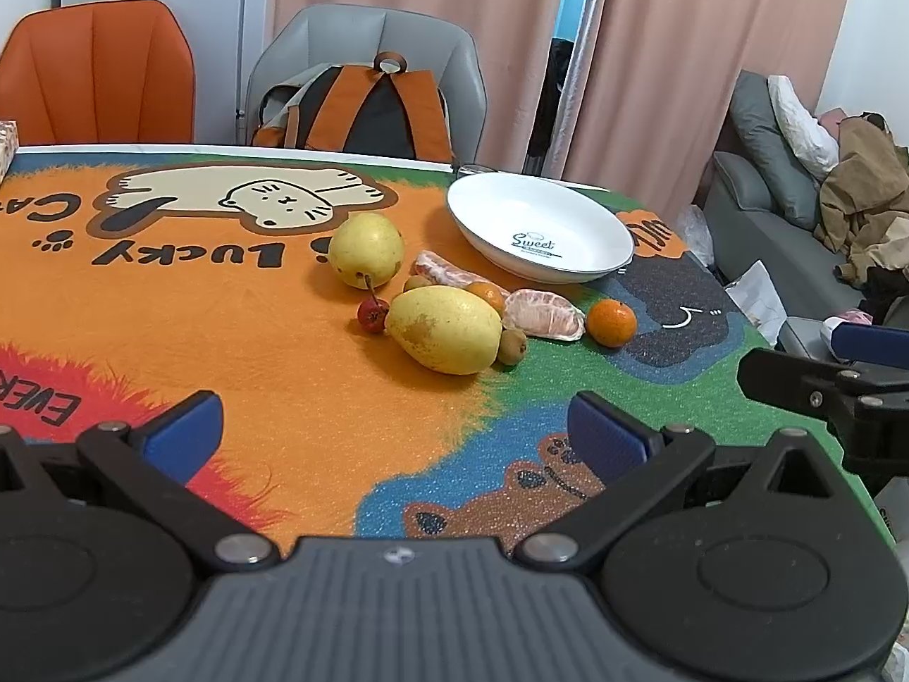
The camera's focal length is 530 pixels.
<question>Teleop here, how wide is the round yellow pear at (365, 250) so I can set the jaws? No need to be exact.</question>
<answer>6 cm, roughly.</answer>
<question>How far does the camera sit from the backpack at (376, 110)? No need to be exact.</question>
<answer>It's 91 cm away.</answer>
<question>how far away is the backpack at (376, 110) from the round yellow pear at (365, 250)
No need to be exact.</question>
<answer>Roughly 57 cm in a straight line.</answer>
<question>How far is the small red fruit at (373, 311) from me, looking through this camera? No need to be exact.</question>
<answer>Around 39 cm.</answer>
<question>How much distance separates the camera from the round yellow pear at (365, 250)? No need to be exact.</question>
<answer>The camera is 41 cm from the round yellow pear at (365, 250).</answer>
